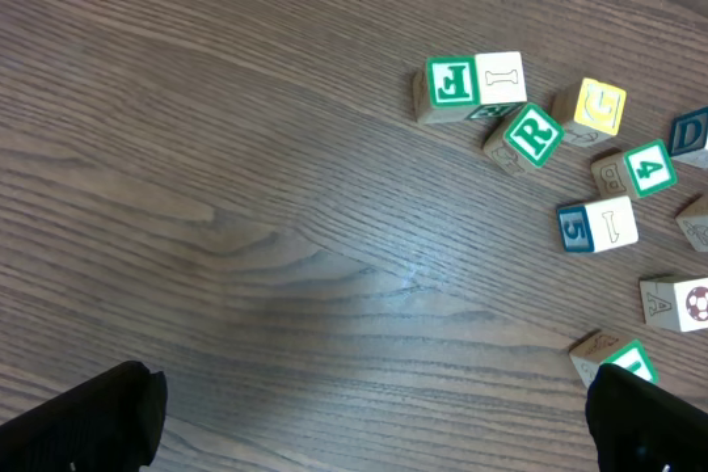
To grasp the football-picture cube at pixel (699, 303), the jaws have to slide right.
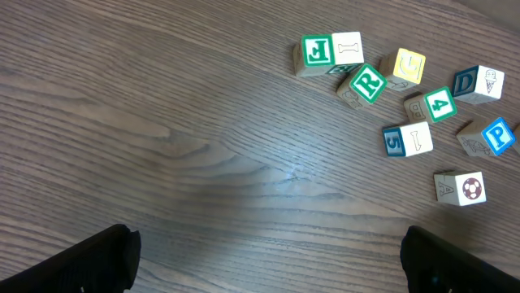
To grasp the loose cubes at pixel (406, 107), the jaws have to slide right.
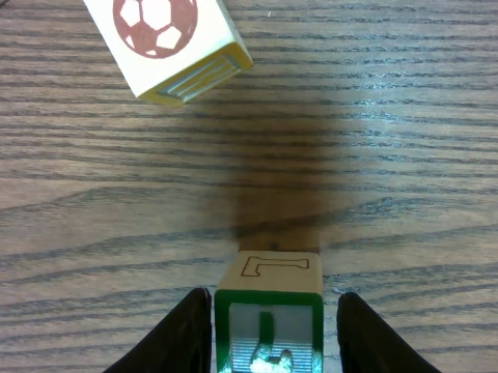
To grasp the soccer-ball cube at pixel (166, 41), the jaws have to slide left.
